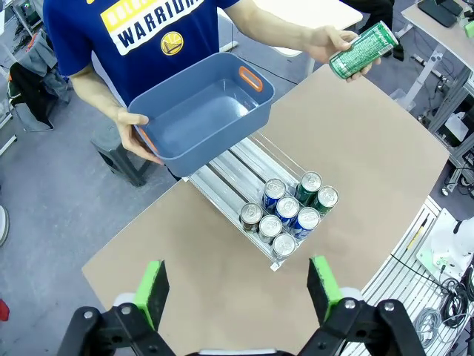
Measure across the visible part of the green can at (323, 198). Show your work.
True size ≈ 4.7 cm
Edge pixels: (317, 192), (332, 207)
Size in the image = √((332 - 317)² + (207 - 192)²) = 21 px
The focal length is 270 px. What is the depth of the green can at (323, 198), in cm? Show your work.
Depth = focal length · true size / size in the image = 270 · 4.7 / 21 = 60.4 cm
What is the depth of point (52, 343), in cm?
130.7
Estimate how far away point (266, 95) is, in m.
0.583
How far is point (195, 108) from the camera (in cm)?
63.9
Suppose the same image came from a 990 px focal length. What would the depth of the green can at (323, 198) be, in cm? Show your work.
Depth = focal length · true size / size in the image = 990 · 4.7 / 21 = 221.6 cm
